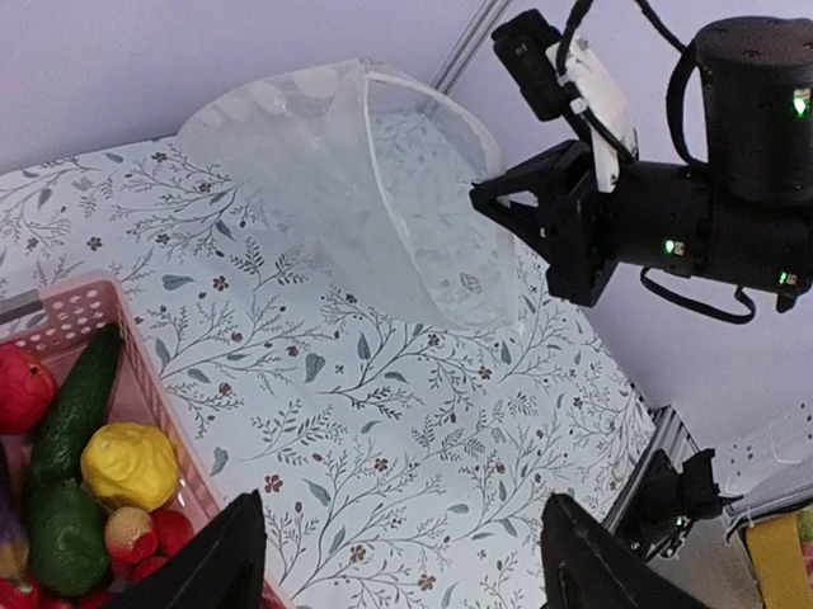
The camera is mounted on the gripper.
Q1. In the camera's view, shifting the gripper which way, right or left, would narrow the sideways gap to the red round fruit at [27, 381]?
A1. left

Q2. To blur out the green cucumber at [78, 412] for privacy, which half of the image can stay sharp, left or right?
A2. right

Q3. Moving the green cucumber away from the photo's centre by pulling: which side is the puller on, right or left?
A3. left

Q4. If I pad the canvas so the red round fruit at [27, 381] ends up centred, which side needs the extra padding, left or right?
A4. left

